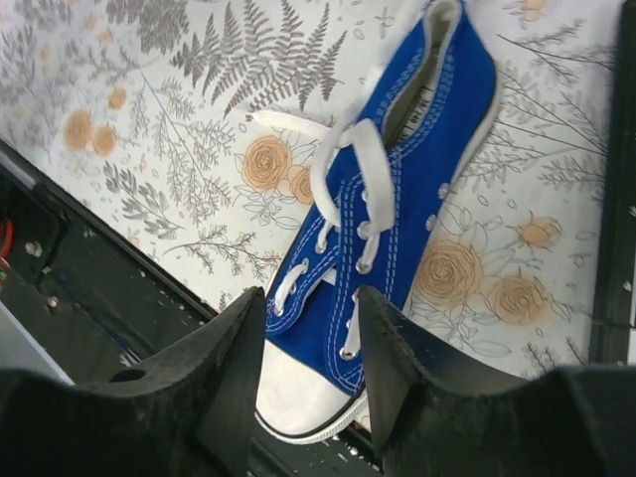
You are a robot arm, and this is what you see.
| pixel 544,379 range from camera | 3.7 cm |
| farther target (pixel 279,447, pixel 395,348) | pixel 279,447 |
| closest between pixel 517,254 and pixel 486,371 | pixel 486,371 |
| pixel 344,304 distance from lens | 21.7 cm |
